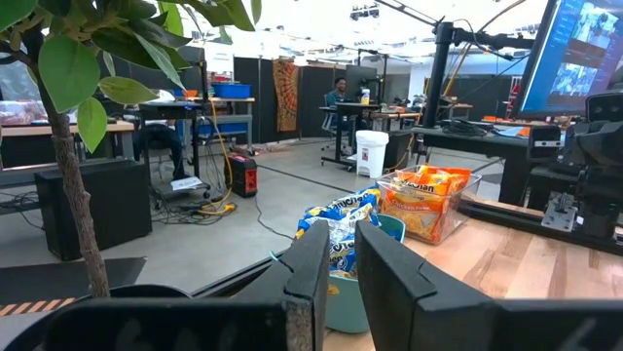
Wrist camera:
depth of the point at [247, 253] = 233 cm
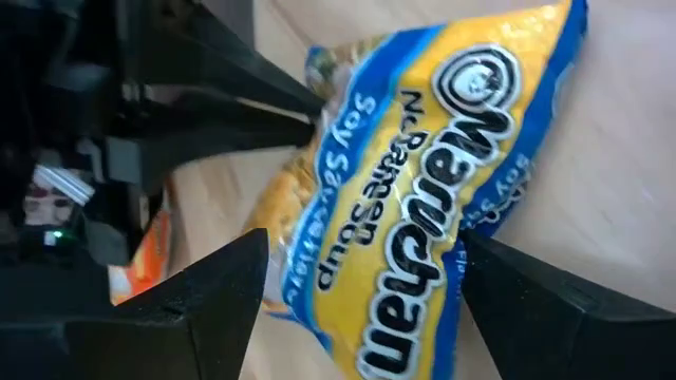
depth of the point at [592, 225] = 9 cm
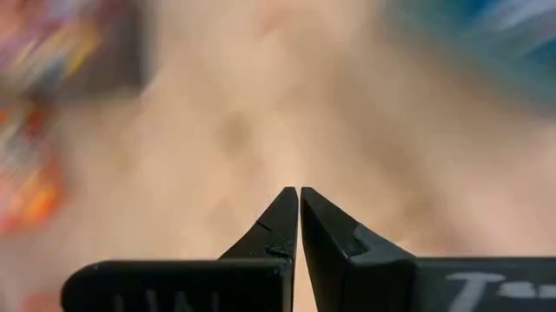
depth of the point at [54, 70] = 31 cm
